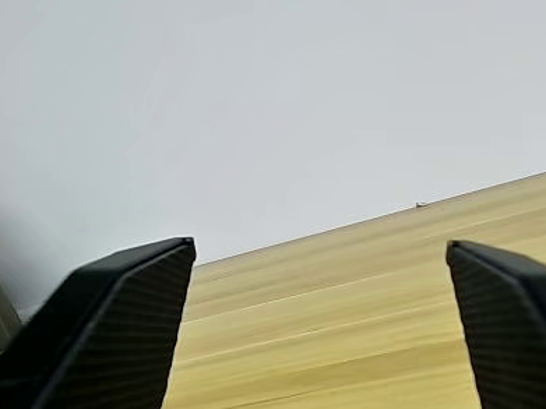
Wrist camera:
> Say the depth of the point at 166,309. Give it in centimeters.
8.7 cm.
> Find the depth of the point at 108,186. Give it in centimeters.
91.1 cm.
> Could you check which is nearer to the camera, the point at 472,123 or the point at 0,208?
The point at 472,123.
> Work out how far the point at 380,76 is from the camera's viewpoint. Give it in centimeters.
74.3 cm.
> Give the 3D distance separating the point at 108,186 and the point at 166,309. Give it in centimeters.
88.5 cm.
